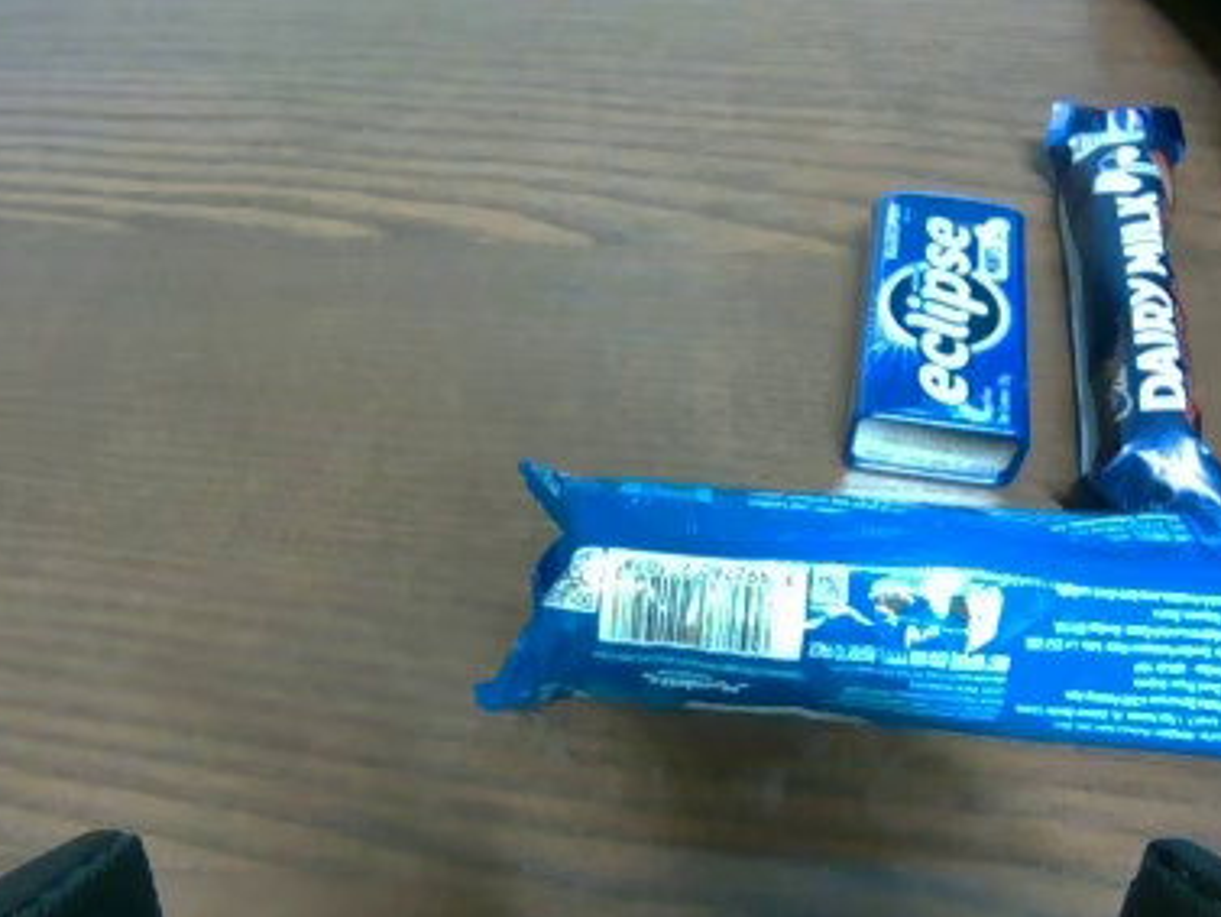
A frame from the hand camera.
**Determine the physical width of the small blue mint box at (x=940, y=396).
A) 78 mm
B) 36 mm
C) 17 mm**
B

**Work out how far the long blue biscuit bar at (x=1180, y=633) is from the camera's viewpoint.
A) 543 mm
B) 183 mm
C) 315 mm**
B

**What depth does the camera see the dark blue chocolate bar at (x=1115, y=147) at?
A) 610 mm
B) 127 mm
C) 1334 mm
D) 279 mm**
D

